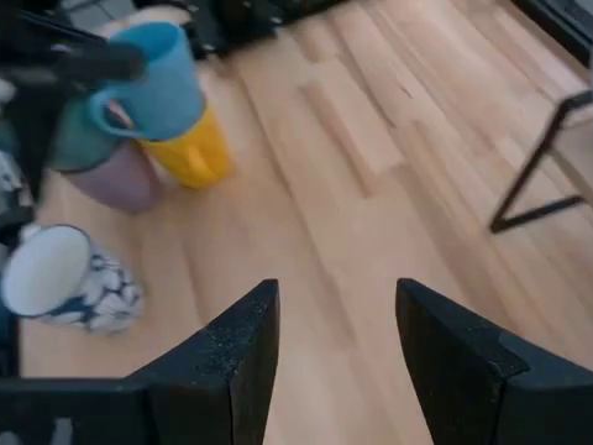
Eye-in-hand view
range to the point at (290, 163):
48.6 cm.
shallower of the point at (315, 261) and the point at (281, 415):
The point at (281, 415).
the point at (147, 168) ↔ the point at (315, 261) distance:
22.0 cm.
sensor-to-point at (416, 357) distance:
9.1 cm.
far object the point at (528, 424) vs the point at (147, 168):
The point at (147, 168).
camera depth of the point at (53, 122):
24.2 cm.
